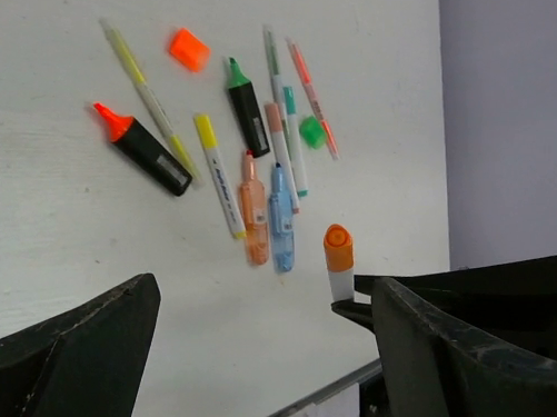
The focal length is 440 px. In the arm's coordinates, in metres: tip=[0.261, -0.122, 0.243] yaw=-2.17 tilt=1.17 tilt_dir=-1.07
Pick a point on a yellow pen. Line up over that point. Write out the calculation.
Yellow pen: pixel (115, 37)
Going straight down, the gripper lands at: (37, 276)
Error right in the image ≈ 0.046 m
Error up in the image ≈ 0.189 m
Image right, in the arm's axes = (cos(yaw), sin(yaw)) = (cos(-2.17), sin(-2.17)) = (-0.564, -0.826)
Image up, in the arm's axes = (-sin(yaw), cos(yaw)) = (0.826, -0.564)
Move = error right * image right + error up * image up = 0.046 * (-0.564, -0.826) + 0.189 * (0.826, -0.564) = (0.130, -0.145) m
Goal = tip + move = (0.261, -0.122) + (0.130, -0.145) = (0.391, -0.267) m
Distance to move = sqrt(0.130^2 + (-0.145)^2) = 0.195 m
Lined up before the move (within 0.02 m)? 0.195 >= 0.02, so no
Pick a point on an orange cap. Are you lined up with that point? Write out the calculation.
Orange cap: pixel (187, 48)
Going straight down, the gripper lands at: (37, 276)
Error right in the image ≈ 0.107 m
Error up in the image ≈ 0.199 m
Image right, in the arm's axes = (cos(yaw), sin(yaw)) = (cos(-2.17), sin(-2.17)) = (-0.564, -0.826)
Image up, in the arm's axes = (-sin(yaw), cos(yaw)) = (0.826, -0.564)
Move = error right * image right + error up * image up = 0.107 * (-0.564, -0.826) + 0.199 * (0.826, -0.564) = (0.104, -0.201) m
Goal = tip + move = (0.261, -0.122) + (0.104, -0.201) = (0.365, -0.323) m
Distance to move = sqrt(0.104^2 + (-0.201)^2) = 0.226 m
Lined up (within 0.02 m)? 0.226 >= 0.02, so no
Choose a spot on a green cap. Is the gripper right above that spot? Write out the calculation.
Green cap: pixel (312, 131)
Going straight down, the gripper lands at: (37, 276)
Error right in the image ≈ 0.283 m
Error up in the image ≈ 0.165 m
Image right, in the arm's axes = (cos(yaw), sin(yaw)) = (cos(-2.17), sin(-2.17)) = (-0.564, -0.826)
Image up, in the arm's axes = (-sin(yaw), cos(yaw)) = (0.826, -0.564)
Move = error right * image right + error up * image up = 0.283 * (-0.564, -0.826) + 0.165 * (0.826, -0.564) = (-0.023, -0.327) m
Goal = tip + move = (0.261, -0.122) + (-0.023, -0.327) = (0.238, -0.449) m
Distance to move = sqrt((-0.023)^2 + (-0.327)^2) = 0.328 m
Lined up (within 0.02 m)? 0.328 >= 0.02, so no
